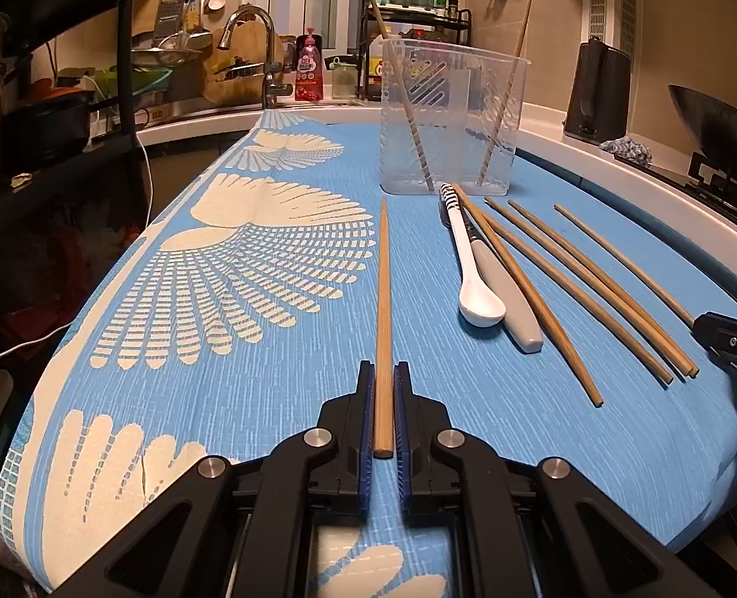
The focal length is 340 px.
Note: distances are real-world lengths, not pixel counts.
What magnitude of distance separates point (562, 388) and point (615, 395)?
2.8cm

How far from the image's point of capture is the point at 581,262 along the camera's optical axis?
21.6 cm

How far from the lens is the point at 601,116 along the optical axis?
1.714ft

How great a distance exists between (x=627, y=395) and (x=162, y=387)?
0.198 meters

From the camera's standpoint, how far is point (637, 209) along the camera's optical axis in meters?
0.314

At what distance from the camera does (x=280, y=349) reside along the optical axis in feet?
0.477

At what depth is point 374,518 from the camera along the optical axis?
84mm

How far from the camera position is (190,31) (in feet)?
2.788

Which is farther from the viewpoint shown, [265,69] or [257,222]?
[265,69]

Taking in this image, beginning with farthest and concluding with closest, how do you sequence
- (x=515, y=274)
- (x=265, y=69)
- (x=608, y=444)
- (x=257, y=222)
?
(x=265, y=69)
(x=257, y=222)
(x=515, y=274)
(x=608, y=444)

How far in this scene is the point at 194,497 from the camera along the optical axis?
53 millimetres

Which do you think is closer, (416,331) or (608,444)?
(608,444)

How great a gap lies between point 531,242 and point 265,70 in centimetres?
110.2

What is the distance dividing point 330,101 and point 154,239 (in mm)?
1099

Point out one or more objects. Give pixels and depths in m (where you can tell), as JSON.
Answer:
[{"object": "dark shelf rack", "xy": [126, 64]}, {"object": "blue cloth", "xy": [274, 397], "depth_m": 0.124}, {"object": "clear plastic container", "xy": [451, 147]}, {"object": "white spoon", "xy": [476, 286], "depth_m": 0.175}, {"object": "grey-handled utensil", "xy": [515, 308], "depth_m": 0.160}, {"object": "wooden chopstick", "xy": [383, 303], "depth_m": 0.174}]

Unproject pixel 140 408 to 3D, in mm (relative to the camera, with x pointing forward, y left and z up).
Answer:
(107, 89, -43)

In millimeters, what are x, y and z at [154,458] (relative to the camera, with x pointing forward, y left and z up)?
(92, 75, -56)

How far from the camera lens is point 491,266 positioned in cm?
19.2
